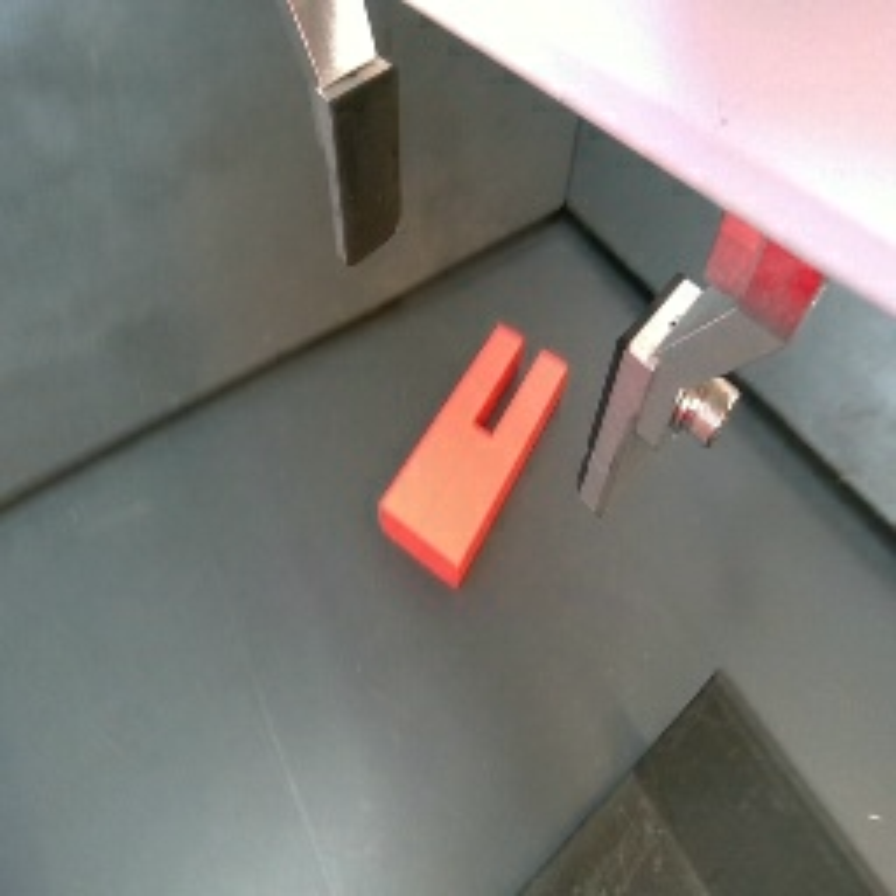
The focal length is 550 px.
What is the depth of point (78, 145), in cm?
23.5
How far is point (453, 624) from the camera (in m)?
0.221
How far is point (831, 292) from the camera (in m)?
0.254
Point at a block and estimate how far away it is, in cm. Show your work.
Pixel: (453, 488)
Endpoints: (412, 556), (520, 363)
Size in pixels = √((520 − 412)² + (556 − 363)²) = 221 px
Actual size ≈ 10.2 cm
Depth = focal length × actual size ÷ size in pixels = 550 × 10.2 ÷ 221 = 25.4 cm
